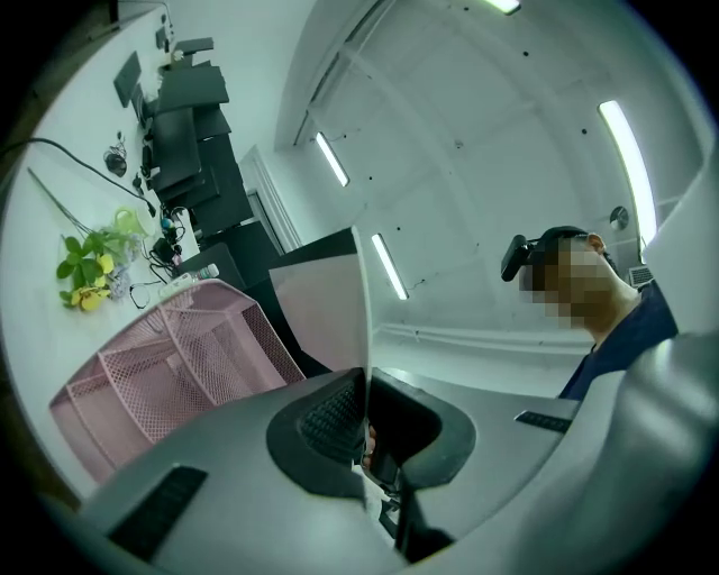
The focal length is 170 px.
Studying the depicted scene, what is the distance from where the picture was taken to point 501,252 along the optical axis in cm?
169.5

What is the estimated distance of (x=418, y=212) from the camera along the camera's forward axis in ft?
7.785

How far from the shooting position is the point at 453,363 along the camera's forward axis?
215.6cm

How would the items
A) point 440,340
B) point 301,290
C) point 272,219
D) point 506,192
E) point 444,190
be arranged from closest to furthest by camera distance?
point 301,290
point 506,192
point 444,190
point 440,340
point 272,219

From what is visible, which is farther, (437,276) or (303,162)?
(303,162)

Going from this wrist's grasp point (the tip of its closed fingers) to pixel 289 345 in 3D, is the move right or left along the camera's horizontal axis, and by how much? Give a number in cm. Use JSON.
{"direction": "left", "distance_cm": 21.3}

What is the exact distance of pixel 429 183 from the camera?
2.005 metres

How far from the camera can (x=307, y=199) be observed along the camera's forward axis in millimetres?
3378

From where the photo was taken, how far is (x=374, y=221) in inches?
119.21

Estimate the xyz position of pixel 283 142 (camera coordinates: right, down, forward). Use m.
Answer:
(-1.710, -3.232, 2.908)

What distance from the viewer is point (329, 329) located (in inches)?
4.85

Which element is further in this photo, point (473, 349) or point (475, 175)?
point (473, 349)

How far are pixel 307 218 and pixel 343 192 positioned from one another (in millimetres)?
928

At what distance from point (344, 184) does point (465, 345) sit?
9.825 feet

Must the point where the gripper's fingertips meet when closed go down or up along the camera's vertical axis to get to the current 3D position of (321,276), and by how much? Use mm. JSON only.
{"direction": "up", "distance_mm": 60}

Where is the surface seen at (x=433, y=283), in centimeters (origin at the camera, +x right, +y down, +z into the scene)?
(122.6, -5.1, 273.0)

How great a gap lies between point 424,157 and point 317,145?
241.8 cm

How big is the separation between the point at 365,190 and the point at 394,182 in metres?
0.652

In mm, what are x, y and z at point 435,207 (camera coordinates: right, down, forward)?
(1040, -1107, 2121)

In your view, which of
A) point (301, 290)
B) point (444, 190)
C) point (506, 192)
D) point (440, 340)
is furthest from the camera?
point (440, 340)

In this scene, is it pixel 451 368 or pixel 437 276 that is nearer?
pixel 451 368

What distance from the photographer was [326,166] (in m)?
3.103

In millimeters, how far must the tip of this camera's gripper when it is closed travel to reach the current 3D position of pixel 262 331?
357

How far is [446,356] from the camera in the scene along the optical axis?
2328 mm

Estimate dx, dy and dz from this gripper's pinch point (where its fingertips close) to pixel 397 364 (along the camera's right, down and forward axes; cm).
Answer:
(64.0, 132.5, 269.6)

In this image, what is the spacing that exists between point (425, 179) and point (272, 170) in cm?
314.5

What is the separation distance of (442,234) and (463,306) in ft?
3.873
